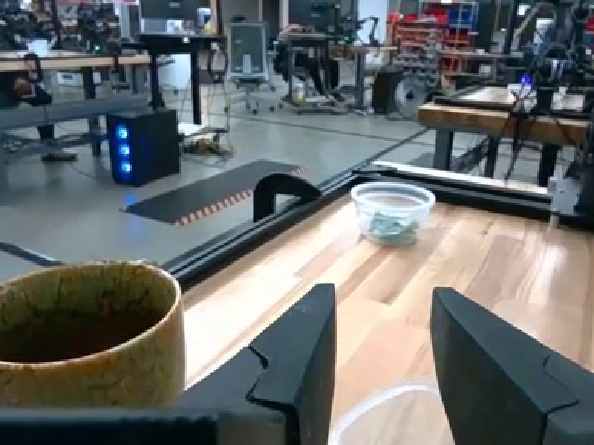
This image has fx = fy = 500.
The move that takes the tool tip to the mug near [71, 335], in its own frame, is 6.5 inches left, 3.8 inches down and 5.6 inches forward.
